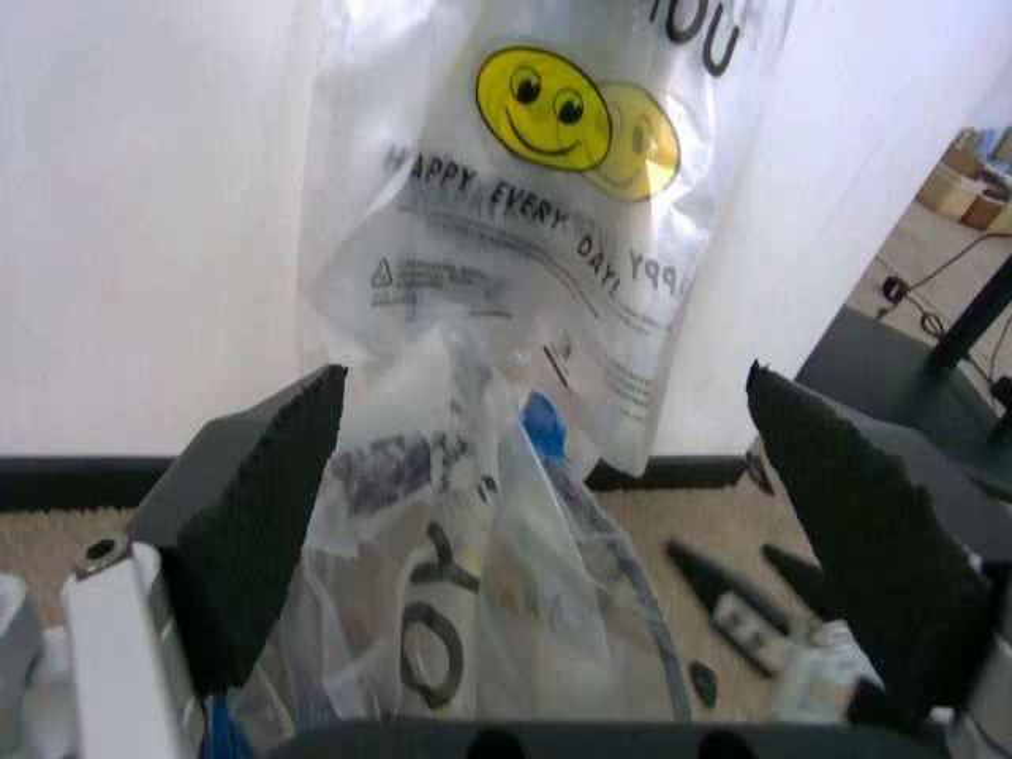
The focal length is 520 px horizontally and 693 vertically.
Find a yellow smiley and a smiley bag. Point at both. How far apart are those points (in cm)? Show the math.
Yellow smiley: at (543, 109), depth ~ 38.1 cm
Smiley bag: at (522, 162), depth ~ 39.7 cm
Offset across the image ~ 2.8 cm
Depth offset = 39.7 - 38.1 = 1.6 cm
Straight-line distance = sqrt(offset across the image**2 + depth offset**2) = sqrt(2.8**2 + 1.6**2) = 3.2 cm
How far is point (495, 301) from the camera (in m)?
0.455
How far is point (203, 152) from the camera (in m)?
0.358
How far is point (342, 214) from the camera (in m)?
0.354
